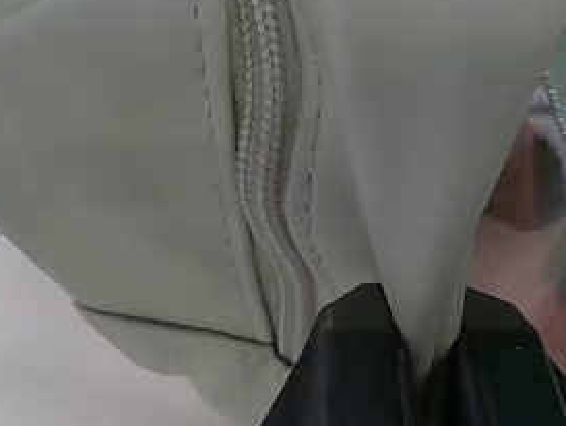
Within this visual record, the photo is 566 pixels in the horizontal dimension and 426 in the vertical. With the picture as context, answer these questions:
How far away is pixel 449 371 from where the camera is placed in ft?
0.260

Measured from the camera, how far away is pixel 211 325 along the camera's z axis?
0.138 metres

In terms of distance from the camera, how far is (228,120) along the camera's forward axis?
10.0 centimetres

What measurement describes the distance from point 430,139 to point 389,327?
1.9 cm

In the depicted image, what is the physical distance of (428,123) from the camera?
0.076 meters

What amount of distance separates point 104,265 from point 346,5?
67 millimetres

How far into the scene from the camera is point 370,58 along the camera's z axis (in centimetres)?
7.8

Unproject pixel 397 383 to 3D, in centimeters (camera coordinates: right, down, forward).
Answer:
(1.0, 1.5, 7.2)

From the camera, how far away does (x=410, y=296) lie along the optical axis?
81 mm

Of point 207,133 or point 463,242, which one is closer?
point 463,242

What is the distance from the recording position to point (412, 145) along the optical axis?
0.256 ft

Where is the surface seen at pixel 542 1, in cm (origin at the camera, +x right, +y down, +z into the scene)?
(2.3, -1.9, 7.1)

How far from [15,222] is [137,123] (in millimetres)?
32

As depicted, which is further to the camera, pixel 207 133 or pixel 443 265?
pixel 207 133

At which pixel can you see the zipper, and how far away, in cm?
(263, 63), 9.4 cm

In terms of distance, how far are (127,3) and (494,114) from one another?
0.046m

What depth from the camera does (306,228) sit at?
108 millimetres
